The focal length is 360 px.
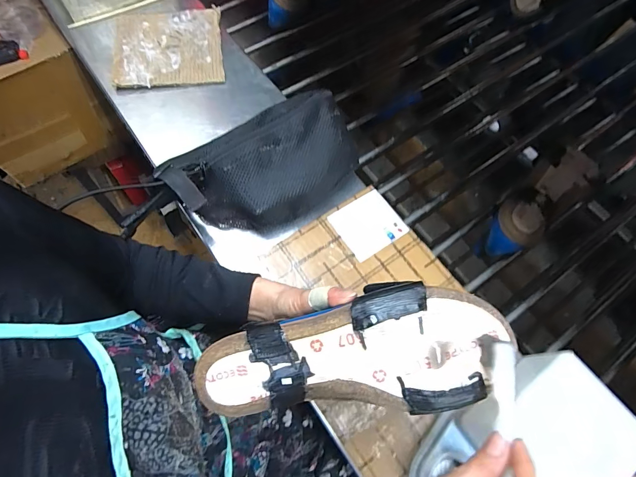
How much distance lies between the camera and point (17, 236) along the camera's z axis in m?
0.206

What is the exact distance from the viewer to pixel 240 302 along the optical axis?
362 millimetres

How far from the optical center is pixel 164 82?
0.566 m

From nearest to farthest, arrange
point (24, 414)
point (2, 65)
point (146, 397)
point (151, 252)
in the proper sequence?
point (24, 414) → point (146, 397) → point (151, 252) → point (2, 65)

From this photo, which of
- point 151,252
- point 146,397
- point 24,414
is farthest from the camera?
point 151,252

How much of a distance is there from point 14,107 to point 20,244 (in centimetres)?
76.4

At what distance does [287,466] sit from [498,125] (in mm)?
1204

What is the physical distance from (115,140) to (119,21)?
41.2 centimetres

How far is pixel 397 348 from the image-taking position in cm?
26.2

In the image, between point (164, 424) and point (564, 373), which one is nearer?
point (164, 424)

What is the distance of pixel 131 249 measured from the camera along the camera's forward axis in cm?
38.6

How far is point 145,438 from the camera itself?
8.77 inches

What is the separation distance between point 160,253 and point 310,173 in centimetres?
20.4

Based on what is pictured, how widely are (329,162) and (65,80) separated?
2.182ft

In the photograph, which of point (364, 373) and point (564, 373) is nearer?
point (364, 373)

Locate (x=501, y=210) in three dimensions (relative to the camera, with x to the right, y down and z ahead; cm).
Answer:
(25.5, -4.0, 52.2)

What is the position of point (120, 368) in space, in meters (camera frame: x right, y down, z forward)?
(-0.125, 0.082, 0.217)

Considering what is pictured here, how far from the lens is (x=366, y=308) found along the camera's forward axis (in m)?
0.265

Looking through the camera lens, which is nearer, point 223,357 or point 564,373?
point 223,357

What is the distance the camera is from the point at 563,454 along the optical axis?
31.3cm

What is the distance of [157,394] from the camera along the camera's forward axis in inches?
9.04

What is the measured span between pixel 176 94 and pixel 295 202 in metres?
0.303

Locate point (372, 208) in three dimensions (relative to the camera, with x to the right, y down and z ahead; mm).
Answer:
(74, -42, 507)
